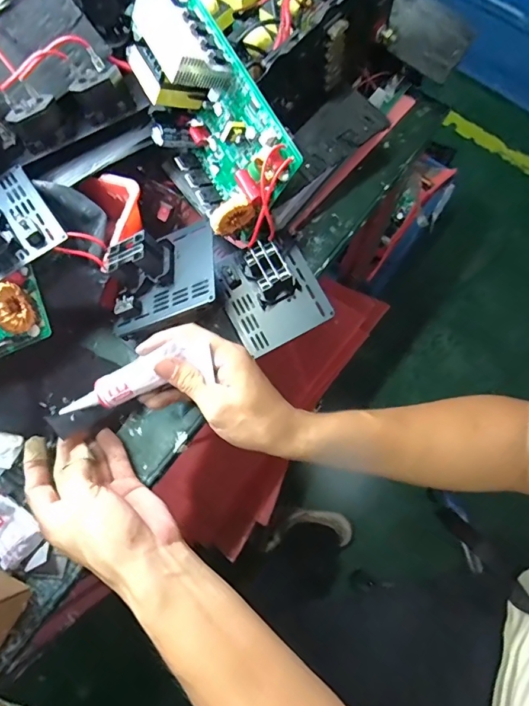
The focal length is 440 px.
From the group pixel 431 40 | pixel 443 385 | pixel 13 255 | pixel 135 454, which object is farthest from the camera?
pixel 443 385

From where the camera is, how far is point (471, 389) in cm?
117.8

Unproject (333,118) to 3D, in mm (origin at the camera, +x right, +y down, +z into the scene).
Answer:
(67, -226, 420)

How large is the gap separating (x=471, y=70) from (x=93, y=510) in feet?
5.588

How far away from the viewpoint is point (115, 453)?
371 millimetres

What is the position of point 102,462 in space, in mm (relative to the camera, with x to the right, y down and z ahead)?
(-135, 91, 366)

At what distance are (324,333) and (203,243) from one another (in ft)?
1.673

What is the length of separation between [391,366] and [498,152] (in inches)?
29.84

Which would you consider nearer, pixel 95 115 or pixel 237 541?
pixel 95 115

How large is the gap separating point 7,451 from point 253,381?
21.2cm

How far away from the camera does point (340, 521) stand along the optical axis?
98.0 cm

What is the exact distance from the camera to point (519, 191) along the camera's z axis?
52.86 inches

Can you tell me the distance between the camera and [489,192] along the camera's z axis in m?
1.360

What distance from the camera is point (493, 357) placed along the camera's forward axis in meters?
1.173

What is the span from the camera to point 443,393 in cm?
118.1

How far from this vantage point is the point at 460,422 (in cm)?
36.9

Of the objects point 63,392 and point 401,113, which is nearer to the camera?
point 63,392

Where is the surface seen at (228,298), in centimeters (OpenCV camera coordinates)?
(-3.3, -5.1, 40.8)

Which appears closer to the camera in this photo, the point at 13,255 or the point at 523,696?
the point at 13,255

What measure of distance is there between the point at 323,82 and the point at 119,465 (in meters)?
0.386

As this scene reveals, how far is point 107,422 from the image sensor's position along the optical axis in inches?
15.43

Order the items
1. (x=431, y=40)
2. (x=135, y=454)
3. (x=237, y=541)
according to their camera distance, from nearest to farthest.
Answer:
(x=135, y=454) < (x=431, y=40) < (x=237, y=541)

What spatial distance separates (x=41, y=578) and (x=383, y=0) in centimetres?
59.2
